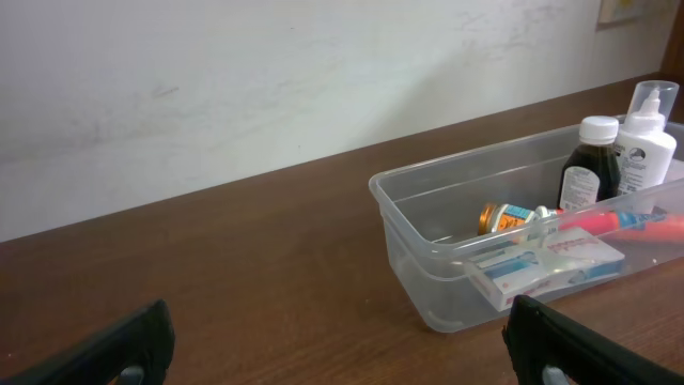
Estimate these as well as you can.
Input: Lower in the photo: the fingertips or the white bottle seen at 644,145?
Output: the fingertips
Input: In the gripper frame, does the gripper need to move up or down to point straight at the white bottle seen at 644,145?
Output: down
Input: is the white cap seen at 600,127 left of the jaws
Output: no
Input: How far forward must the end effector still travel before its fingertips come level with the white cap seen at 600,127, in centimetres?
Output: about 25.9 cm
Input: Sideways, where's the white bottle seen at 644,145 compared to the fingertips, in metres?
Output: 0.291 m to the right
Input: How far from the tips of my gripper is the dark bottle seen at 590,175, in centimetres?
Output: about 36.6 cm
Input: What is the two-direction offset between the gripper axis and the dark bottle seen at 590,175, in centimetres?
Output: 25.5 cm to the right, 6.7 cm down
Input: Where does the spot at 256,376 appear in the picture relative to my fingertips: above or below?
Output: below
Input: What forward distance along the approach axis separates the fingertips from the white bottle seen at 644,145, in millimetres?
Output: about 246 mm
